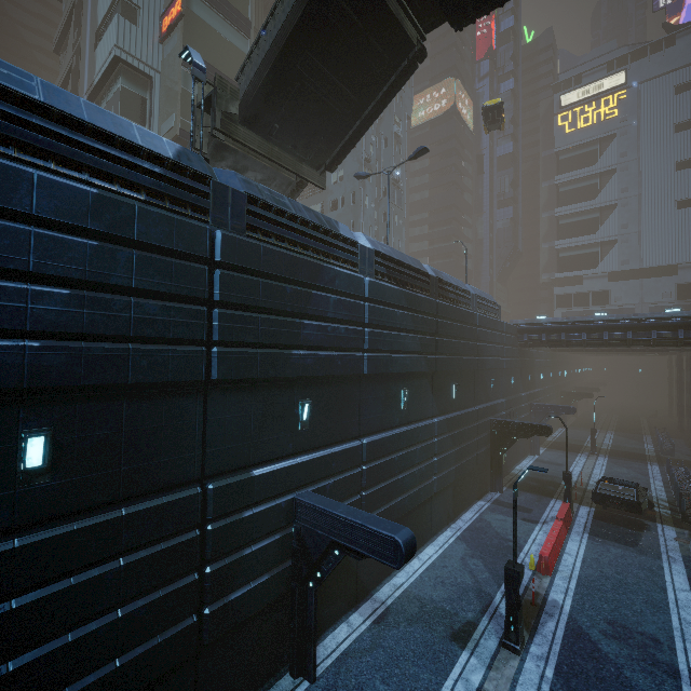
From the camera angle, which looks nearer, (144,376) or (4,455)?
(4,455)

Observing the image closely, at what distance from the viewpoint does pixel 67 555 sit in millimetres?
5945

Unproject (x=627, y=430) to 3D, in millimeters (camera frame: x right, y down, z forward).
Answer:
(37437, 11238, 45812)

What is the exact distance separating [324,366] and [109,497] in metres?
6.22

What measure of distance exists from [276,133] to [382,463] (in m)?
13.5

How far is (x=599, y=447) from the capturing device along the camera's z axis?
36156 millimetres

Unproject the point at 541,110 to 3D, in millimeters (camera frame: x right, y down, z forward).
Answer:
(38569, -46219, 68000)

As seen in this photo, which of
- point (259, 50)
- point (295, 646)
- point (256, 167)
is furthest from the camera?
point (256, 167)

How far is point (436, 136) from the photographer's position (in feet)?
198

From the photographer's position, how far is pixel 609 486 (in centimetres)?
1975

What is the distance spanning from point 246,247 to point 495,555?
663 inches

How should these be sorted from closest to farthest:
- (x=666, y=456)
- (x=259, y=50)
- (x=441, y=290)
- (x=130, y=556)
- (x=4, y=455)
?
1. (x=4, y=455)
2. (x=130, y=556)
3. (x=259, y=50)
4. (x=441, y=290)
5. (x=666, y=456)

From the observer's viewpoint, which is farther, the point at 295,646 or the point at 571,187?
the point at 571,187

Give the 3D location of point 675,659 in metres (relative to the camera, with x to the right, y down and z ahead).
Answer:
(9.97, 9.48, 10.45)

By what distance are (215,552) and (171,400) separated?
148 inches

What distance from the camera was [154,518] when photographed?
7.04m

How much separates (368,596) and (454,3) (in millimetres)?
20491

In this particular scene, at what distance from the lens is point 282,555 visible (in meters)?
9.58

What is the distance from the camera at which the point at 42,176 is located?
18.8ft

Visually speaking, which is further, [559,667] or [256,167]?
[256,167]

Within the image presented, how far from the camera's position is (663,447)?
3534 centimetres

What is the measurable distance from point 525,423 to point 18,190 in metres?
25.0

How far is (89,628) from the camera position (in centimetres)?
620
